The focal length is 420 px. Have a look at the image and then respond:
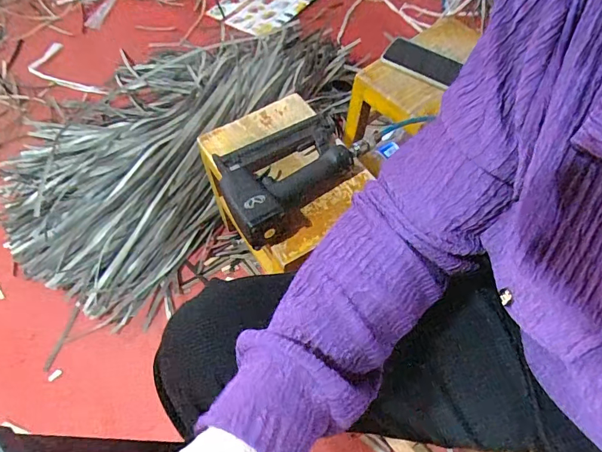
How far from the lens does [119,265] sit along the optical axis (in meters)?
0.842

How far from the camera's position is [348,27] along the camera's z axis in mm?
1319

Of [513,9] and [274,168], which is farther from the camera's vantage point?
[274,168]

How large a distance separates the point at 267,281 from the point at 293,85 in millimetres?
764

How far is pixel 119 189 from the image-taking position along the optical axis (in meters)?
0.867

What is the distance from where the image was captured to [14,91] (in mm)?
1138

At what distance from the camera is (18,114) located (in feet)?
3.552

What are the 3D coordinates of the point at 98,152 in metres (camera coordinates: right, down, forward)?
(-0.427, -0.156, 0.895)

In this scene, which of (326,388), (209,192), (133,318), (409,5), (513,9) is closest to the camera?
(513,9)

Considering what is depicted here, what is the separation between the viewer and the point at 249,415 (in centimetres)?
21.7

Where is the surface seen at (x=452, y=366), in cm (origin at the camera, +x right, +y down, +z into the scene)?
(13.7, 12.8, 38.4)

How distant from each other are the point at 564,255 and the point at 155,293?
752 millimetres

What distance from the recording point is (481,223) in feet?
0.932

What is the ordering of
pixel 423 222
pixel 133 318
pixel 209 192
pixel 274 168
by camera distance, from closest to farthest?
pixel 423 222 < pixel 274 168 < pixel 133 318 < pixel 209 192

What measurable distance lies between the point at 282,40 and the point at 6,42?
806mm

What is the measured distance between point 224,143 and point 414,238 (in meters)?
0.445

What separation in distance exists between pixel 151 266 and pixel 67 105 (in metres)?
0.571

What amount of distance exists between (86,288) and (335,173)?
55.0cm

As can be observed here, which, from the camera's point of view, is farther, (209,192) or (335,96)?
(335,96)

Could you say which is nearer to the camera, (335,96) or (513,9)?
(513,9)

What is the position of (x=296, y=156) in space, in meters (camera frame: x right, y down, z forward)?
(-0.007, -0.109, 0.664)

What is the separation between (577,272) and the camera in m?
0.219

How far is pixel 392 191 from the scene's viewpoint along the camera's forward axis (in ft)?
1.029
